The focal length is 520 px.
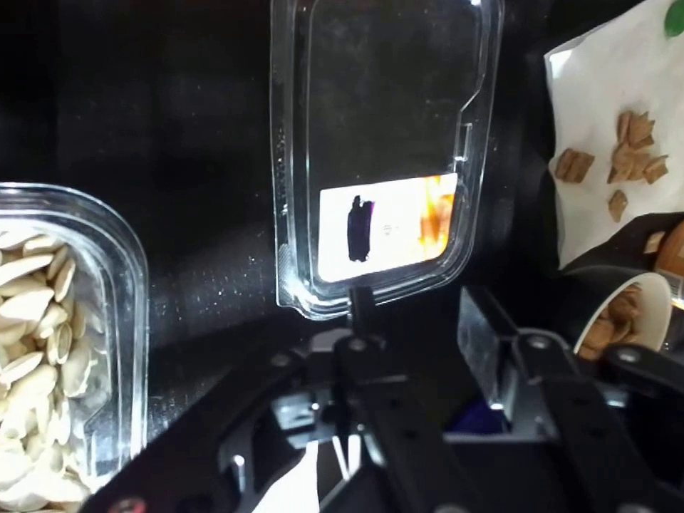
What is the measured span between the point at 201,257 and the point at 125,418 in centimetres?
8.8

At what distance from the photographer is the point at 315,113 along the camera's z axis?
9.80 inches

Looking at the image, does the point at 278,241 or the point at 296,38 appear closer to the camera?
the point at 296,38

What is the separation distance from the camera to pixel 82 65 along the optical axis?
19.1 centimetres

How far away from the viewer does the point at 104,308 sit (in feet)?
0.536

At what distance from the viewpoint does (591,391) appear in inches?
4.00

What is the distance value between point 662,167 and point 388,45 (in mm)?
259

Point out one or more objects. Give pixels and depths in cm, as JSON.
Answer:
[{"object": "black tabletop", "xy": [202, 107], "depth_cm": 22.0}, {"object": "seed tub", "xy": [138, 342], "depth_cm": 16.6}]

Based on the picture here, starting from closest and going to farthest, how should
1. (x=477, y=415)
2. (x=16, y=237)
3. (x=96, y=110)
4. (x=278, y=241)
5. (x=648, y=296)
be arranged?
1. (x=16, y=237)
2. (x=96, y=110)
3. (x=278, y=241)
4. (x=648, y=296)
5. (x=477, y=415)

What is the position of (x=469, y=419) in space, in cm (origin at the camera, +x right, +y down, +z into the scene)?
(10.0, 12.8, 41.1)

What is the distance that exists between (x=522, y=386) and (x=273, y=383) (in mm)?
55

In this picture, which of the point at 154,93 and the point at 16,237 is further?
the point at 154,93

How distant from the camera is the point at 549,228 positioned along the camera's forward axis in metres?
0.374

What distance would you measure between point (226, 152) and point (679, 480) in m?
0.196

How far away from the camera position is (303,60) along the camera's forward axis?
0.777ft

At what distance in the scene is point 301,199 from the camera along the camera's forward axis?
26.1 cm

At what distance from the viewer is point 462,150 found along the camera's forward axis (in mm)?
306

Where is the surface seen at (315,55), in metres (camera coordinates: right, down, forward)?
(-0.012, -0.092, 0.239)
